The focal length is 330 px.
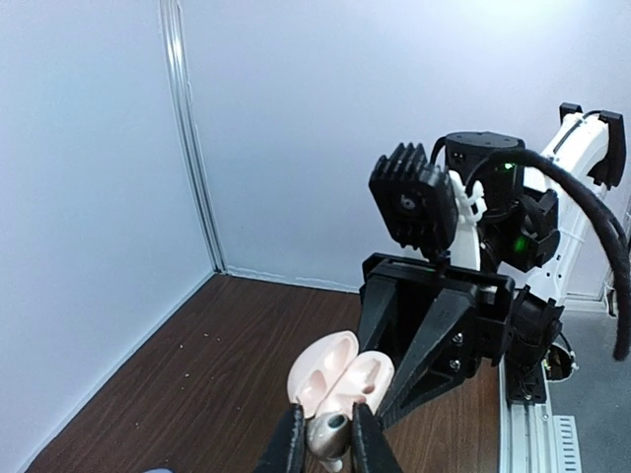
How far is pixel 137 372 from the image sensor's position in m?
0.56

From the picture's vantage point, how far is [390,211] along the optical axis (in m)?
0.16

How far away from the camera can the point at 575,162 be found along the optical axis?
291 mm

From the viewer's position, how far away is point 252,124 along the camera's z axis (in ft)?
2.30

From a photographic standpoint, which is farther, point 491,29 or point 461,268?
point 491,29

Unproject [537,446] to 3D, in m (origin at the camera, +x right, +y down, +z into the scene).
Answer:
(0.306, 0.286, 0.348)

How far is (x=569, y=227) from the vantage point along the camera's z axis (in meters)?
0.38

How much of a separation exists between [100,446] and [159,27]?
88.3 centimetres

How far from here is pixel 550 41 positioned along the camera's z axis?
16.37 inches

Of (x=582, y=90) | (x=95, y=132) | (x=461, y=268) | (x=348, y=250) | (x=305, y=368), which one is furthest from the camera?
(x=348, y=250)

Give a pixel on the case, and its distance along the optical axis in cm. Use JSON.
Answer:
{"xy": [340, 372], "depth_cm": 15.0}

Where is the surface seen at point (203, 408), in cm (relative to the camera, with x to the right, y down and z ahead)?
(-20.2, 27.1, 48.7)

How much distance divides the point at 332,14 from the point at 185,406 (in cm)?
76.4

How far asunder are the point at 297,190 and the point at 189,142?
30.9 centimetres

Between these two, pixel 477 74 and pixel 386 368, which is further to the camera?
pixel 477 74

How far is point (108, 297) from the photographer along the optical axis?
58.2 cm

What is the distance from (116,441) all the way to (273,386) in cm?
29.7

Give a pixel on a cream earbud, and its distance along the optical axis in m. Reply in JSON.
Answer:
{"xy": [334, 430], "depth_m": 0.083}

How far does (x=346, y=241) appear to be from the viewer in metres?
0.76
